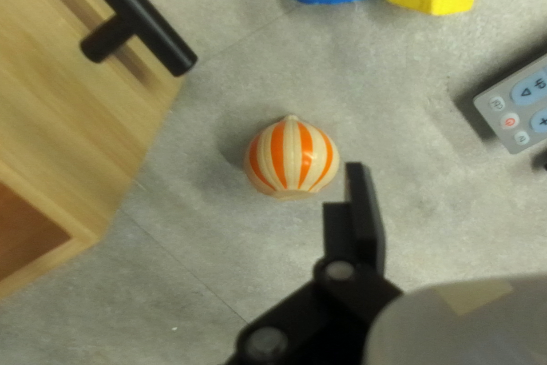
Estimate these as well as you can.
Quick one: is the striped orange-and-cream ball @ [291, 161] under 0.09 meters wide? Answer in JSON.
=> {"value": true}
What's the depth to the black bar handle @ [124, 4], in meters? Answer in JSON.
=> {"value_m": 0.17}
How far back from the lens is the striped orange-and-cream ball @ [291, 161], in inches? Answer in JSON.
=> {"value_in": 10}
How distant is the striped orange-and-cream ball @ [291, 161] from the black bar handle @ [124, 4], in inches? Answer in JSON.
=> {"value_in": 4}
